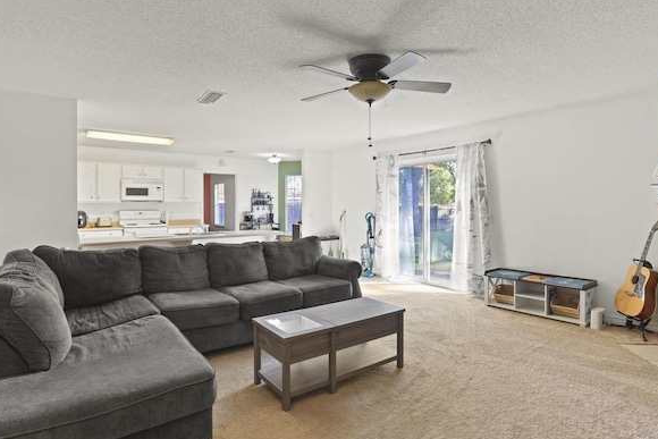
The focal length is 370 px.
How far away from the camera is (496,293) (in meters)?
4.71

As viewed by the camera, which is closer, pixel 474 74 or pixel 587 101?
pixel 474 74

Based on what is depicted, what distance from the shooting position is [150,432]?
5.65 feet

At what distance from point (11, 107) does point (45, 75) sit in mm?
804

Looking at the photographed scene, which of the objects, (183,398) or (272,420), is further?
(272,420)

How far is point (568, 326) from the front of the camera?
3917 mm

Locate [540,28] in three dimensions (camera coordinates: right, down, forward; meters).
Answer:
(1.36, -1.22, 2.38)

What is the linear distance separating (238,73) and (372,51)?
118cm

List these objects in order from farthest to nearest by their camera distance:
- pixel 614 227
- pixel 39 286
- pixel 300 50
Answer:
1. pixel 614 227
2. pixel 300 50
3. pixel 39 286

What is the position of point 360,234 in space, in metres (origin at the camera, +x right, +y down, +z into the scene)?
(0.61, 0.28, 7.25)

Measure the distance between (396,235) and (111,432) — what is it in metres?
5.32

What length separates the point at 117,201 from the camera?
283 inches

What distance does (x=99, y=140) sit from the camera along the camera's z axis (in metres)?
6.24

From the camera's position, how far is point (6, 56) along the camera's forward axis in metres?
2.79

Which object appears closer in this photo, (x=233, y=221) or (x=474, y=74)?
(x=474, y=74)

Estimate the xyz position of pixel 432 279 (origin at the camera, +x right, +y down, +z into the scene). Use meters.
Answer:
(1.68, 0.97, 6.02)

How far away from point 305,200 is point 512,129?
4.22 meters

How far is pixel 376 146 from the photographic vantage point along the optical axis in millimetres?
6813

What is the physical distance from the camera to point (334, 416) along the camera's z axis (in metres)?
2.27

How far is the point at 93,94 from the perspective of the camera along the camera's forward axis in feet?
12.4

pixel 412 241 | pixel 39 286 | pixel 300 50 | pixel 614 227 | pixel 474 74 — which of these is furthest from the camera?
pixel 412 241

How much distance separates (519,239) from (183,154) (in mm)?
6763

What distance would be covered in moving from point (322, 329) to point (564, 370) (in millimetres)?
1945
